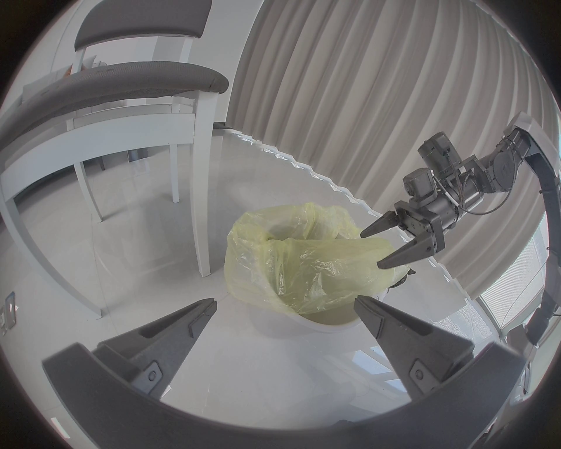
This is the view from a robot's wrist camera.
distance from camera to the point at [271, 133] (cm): 146.0
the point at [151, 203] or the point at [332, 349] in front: point at [332, 349]
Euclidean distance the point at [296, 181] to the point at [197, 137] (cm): 98.4
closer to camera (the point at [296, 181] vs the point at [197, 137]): point at [197, 137]
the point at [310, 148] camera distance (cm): 131.6
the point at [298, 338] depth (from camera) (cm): 34.4
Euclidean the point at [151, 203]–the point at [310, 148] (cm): 130.1
